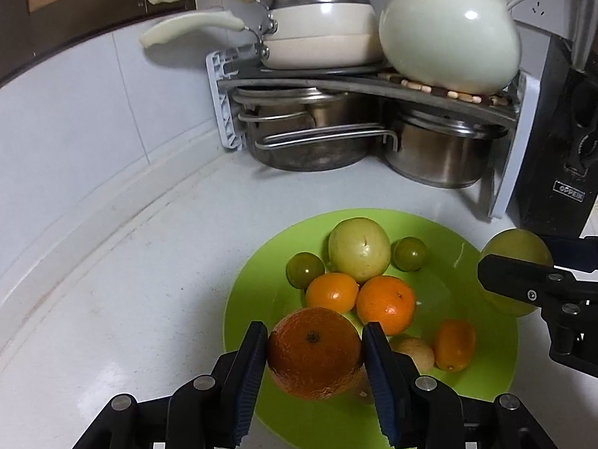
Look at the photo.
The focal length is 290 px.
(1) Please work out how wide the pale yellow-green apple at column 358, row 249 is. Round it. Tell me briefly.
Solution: I'd put it at 2 inches.
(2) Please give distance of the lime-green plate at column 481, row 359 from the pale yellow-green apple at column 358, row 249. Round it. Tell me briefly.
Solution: They're about 5 inches apart.
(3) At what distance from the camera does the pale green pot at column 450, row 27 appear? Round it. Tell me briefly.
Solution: It's roughly 7 inches from the lens.
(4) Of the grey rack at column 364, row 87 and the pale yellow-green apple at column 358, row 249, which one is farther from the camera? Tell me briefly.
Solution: The farther one is the grey rack.
